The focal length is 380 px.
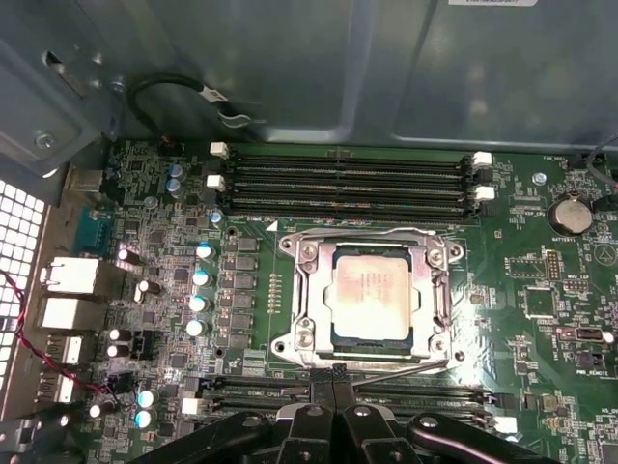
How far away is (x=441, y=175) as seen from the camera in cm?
22.3

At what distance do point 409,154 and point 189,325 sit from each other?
0.517 feet

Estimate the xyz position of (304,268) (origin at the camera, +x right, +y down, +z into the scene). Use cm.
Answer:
(-0.1, 1.8, 20.9)

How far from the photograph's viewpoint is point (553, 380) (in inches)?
7.71

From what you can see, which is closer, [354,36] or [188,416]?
[354,36]

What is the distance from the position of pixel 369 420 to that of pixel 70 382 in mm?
155

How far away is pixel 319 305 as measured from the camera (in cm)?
20.1

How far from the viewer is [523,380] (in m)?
0.196

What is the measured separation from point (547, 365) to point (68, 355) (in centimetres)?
24.4

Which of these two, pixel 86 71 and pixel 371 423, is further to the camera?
pixel 86 71

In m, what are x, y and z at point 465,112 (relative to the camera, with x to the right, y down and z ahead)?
(0.082, -0.063, 0.196)

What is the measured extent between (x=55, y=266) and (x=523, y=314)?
0.242m

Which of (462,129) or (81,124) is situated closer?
(81,124)

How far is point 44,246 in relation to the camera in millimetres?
184

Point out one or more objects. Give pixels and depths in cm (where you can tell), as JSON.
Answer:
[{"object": "cpu cover", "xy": [315, 290], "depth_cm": 20.4}, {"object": "thin wire locking lever", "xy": [417, 368]}]

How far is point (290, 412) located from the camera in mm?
115

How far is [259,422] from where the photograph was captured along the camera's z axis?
10.4cm

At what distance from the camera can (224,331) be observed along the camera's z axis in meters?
0.203
